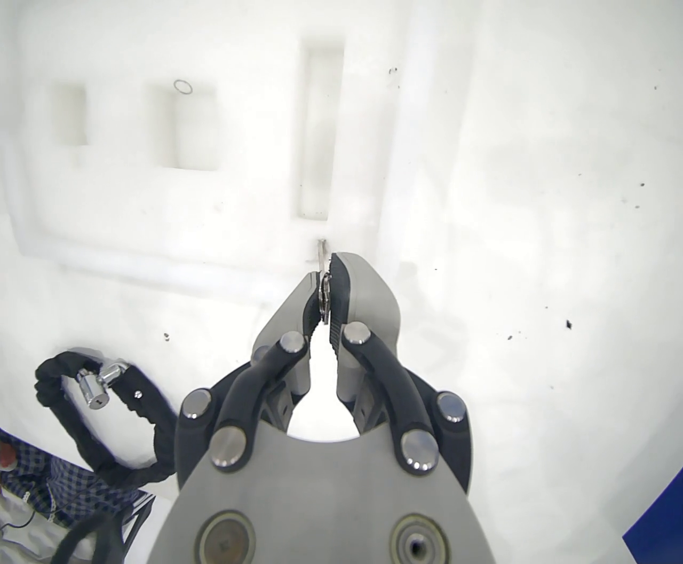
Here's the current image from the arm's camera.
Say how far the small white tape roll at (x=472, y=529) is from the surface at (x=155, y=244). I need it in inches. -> Not in frame.
Depth reading at the foam block at (x=252, y=213) in inches? -> 6.5 inches.
